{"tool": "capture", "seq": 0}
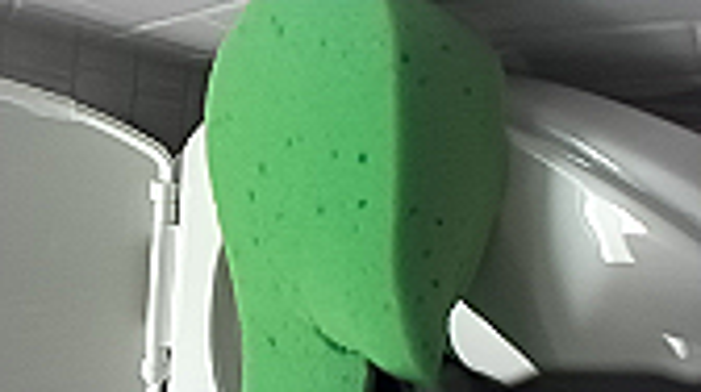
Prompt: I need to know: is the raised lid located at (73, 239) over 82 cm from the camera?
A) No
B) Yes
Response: A

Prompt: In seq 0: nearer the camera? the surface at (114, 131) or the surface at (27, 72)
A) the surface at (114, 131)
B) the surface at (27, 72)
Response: A

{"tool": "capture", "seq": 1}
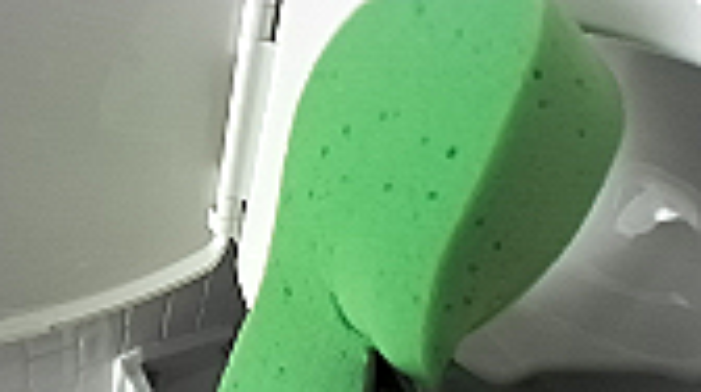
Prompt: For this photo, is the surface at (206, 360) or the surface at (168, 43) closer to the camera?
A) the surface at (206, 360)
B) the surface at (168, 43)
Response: B

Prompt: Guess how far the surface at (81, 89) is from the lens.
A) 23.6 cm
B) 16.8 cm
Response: A

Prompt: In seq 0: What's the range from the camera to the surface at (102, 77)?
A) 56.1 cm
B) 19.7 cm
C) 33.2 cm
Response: A

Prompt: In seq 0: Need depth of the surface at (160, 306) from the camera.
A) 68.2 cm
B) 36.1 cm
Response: B

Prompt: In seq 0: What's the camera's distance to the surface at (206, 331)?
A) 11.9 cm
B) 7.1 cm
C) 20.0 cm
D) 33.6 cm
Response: D

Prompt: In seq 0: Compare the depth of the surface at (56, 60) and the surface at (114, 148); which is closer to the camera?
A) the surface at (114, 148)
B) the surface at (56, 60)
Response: A

